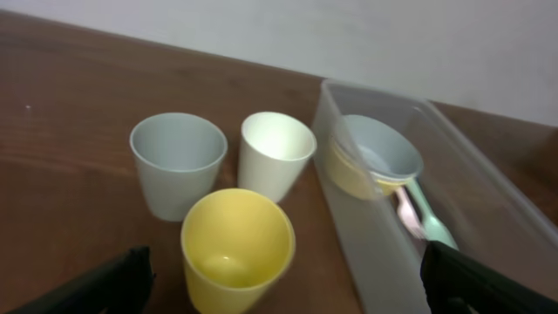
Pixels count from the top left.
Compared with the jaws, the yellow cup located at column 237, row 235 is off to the left.
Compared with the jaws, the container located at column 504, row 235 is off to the right.
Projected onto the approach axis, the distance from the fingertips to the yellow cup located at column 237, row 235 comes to 12 cm.
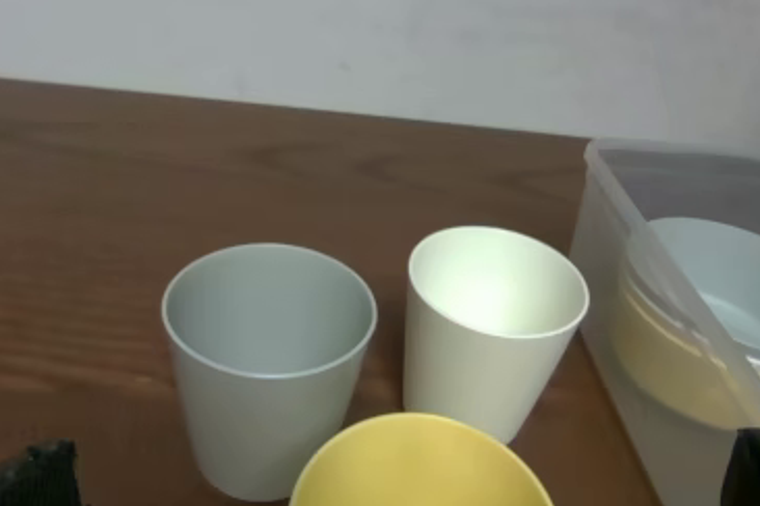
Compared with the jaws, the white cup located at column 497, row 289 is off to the right.
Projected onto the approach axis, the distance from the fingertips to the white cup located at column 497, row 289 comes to 21 cm.
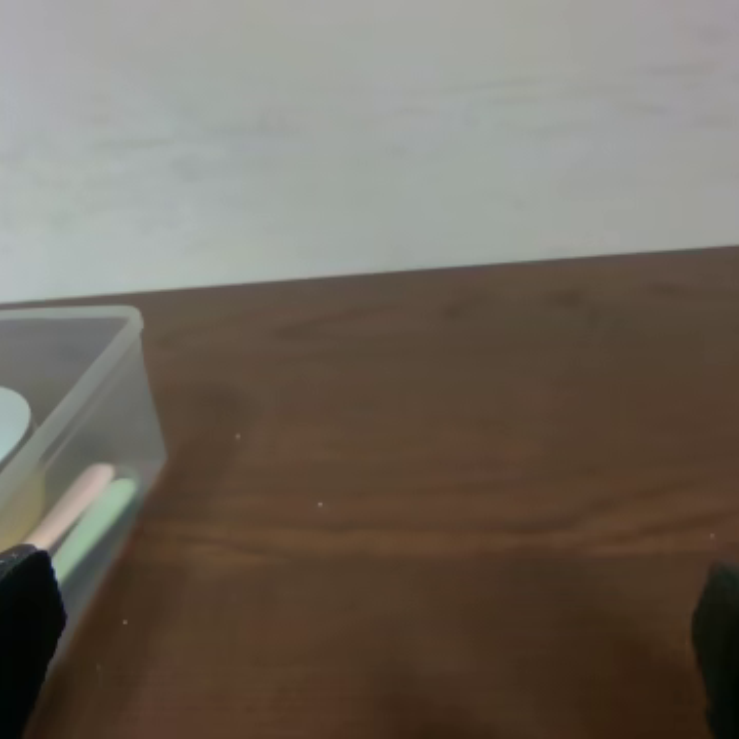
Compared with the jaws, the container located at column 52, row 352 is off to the left.
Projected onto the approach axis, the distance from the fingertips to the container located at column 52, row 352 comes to 28 cm.
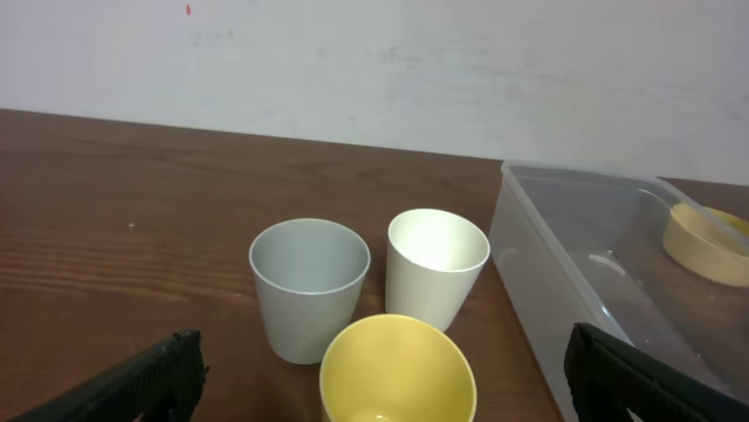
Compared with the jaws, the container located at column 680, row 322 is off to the right.
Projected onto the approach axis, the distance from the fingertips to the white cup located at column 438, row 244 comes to 21 cm.
